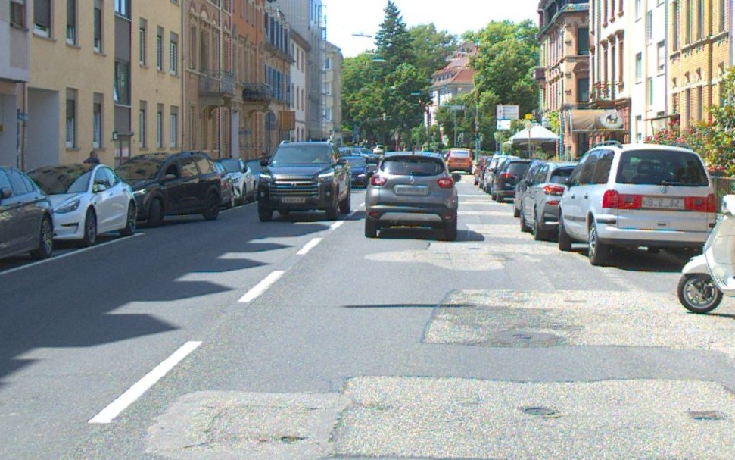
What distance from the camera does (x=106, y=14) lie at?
125 ft

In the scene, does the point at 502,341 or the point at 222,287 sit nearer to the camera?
the point at 502,341

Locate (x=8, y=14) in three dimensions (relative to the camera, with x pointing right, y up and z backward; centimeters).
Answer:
(-806, 464, -2769)

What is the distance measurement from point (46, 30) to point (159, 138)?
14405 millimetres

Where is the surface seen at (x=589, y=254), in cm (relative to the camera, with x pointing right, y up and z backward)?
(368, -38, -2016)

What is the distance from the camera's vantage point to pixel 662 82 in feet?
160

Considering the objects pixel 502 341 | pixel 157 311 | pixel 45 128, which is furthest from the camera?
pixel 45 128

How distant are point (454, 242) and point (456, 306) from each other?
9793 mm

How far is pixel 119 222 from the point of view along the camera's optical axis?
2397cm

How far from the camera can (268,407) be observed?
25.3 feet

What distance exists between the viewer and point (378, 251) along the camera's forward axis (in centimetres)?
1978

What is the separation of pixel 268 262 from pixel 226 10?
147ft

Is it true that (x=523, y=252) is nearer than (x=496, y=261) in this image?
No

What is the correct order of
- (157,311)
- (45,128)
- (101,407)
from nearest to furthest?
(101,407) < (157,311) < (45,128)

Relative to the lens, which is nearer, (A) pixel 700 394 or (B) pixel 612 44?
(A) pixel 700 394

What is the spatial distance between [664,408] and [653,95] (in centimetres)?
4484

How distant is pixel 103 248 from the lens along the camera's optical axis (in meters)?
22.3

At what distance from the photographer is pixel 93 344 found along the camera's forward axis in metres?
10.6

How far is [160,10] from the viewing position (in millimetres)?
46256

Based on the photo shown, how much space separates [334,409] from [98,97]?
31.7 meters

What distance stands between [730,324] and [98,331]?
5879mm

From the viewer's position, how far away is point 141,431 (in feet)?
23.2

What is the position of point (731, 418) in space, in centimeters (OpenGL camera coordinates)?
(220, -109, -737)
